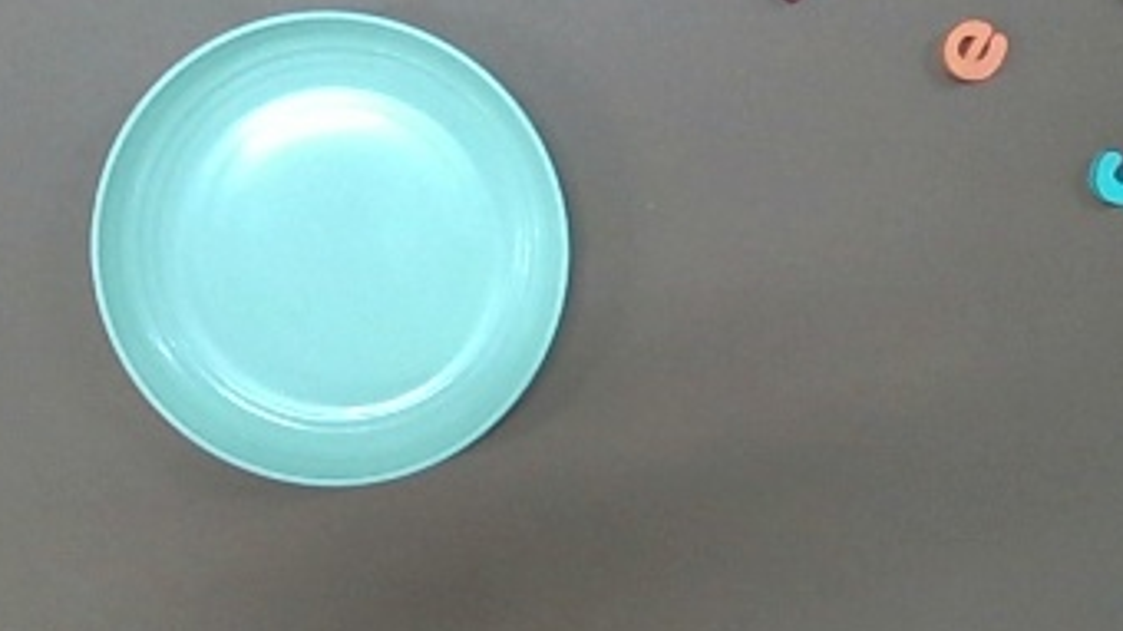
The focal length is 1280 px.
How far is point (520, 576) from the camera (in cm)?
57.0
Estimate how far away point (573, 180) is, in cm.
55.1
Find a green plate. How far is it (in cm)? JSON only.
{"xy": [328, 229], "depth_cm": 54.6}
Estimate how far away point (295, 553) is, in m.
0.568
